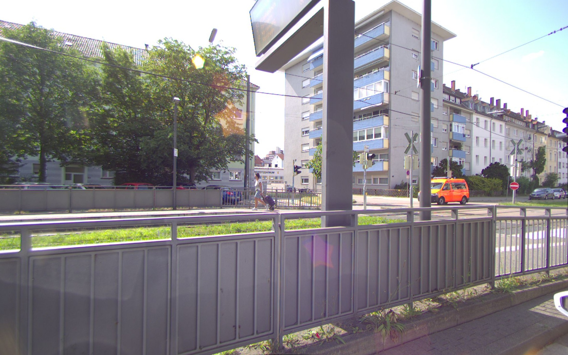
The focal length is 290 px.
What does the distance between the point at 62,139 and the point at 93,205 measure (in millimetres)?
14543

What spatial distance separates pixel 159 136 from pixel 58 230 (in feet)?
42.6

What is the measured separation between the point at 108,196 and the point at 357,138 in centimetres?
3473

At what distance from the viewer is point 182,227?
889 centimetres

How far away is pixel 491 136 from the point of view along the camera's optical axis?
55674mm

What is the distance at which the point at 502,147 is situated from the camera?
5893 centimetres

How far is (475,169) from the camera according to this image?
2045 inches

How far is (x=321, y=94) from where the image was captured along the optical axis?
255 centimetres

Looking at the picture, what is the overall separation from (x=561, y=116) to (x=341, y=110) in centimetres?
958

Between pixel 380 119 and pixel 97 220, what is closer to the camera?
pixel 97 220

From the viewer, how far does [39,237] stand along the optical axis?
7087 millimetres

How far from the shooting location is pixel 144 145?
1923 centimetres

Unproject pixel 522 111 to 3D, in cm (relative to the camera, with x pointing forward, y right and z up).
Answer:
(7743, 6273, 1727)

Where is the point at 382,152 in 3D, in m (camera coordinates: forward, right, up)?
(37.58, 12.37, 3.40)

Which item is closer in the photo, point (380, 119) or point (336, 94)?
point (336, 94)

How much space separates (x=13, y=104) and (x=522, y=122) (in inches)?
3427

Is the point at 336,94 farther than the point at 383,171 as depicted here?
No

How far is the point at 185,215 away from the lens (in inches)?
410

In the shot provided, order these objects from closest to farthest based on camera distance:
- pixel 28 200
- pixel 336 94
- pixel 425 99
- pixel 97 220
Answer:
pixel 336 94 → pixel 425 99 → pixel 97 220 → pixel 28 200

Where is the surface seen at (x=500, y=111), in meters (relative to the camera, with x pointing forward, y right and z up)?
(60.23, 44.33, 13.42)

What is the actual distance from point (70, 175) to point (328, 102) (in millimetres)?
37738

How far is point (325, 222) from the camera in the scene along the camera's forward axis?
1075 cm

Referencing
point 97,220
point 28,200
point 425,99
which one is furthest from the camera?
point 28,200
